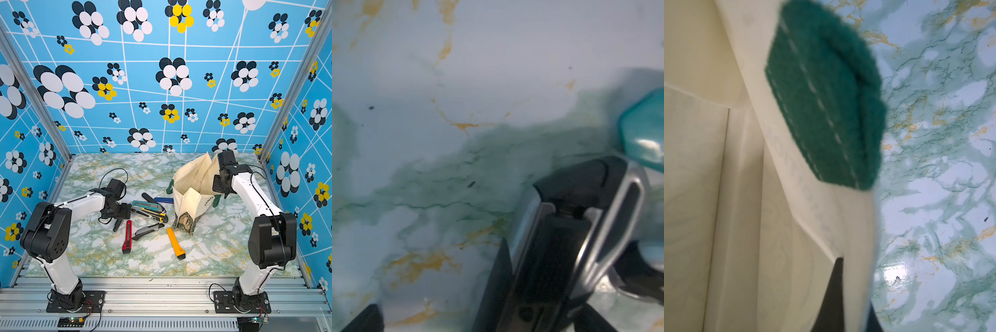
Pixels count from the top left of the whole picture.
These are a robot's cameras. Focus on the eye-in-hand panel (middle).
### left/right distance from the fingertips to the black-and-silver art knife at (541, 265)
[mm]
right 22

